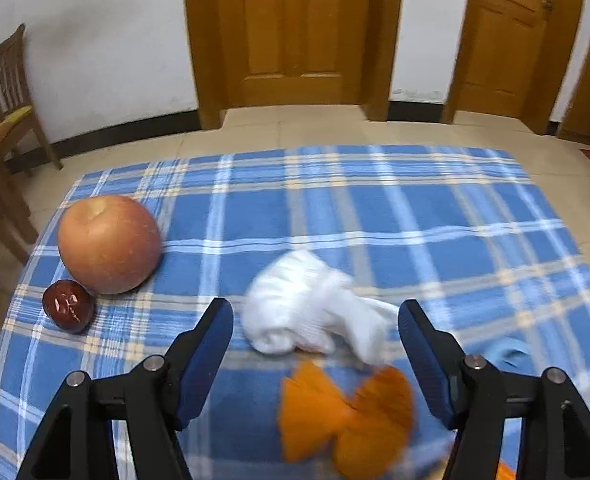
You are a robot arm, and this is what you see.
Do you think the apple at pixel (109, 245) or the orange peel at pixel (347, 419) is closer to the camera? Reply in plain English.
Depth-wise, of the apple at pixel (109, 245) and the orange peel at pixel (347, 419), the nearer is the orange peel.
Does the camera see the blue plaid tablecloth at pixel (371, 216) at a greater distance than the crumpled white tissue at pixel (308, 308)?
yep
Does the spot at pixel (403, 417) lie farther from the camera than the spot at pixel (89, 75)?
nope
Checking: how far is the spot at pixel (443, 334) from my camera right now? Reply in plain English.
The spot at pixel (443, 334) is at a depth of 8.3 centimeters.
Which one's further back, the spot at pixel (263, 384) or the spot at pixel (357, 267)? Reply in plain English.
Comparing how far the spot at pixel (263, 384) and the spot at pixel (357, 267) are from the camera, the farther is the spot at pixel (357, 267).
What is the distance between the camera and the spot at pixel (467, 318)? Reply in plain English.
The camera sees the spot at pixel (467, 318) at a depth of 16.7 centimeters.
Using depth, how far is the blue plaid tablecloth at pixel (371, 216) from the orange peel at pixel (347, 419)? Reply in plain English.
The real-world distance between the blue plaid tablecloth at pixel (371, 216) and the orange peel at pixel (347, 419) is approximately 15.4 centimeters.
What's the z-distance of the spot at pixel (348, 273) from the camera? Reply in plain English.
From the look of it, the spot at pixel (348, 273) is 19.5 centimeters from the camera.
